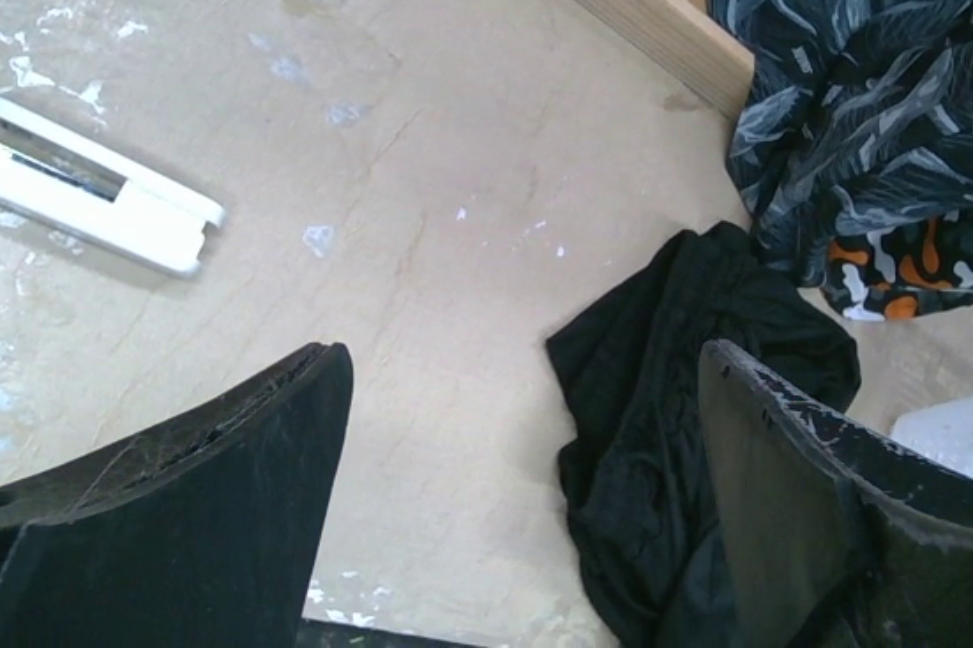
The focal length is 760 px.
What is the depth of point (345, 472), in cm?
39.2
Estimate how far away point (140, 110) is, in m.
0.359
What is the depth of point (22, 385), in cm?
32.2
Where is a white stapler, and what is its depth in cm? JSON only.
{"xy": [37, 170], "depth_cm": 31.3}
